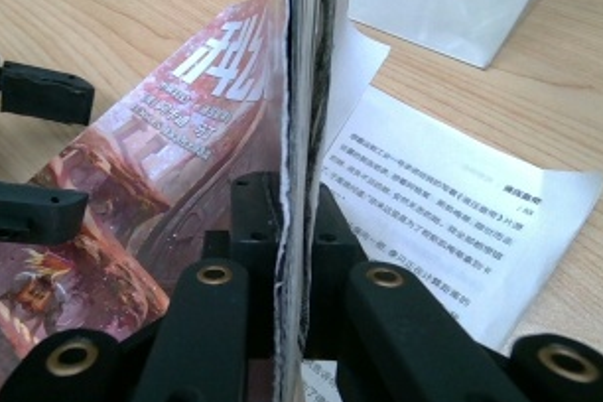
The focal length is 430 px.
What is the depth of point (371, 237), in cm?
16.6
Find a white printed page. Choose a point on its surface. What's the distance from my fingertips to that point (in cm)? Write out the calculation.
Where the fingertips would meet: pixel (273, 219), depth ≈ 11.2 cm
White printed page: pixel (434, 196), depth ≈ 17.0 cm
Ahead = object depth - fingertip depth = 17.0 - 11.2 = 5.8 cm
Right of the fingertips ≈ 6.9 cm
Down from the fingertips ≈ -0.6 cm
Distance = sqrt(ahead^2 + right^2 + down^2) = sqrt(5.8^2 + 6.9^2 + (-0.6)^2) = 9.0 cm
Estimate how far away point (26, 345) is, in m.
0.162
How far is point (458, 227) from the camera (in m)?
0.162
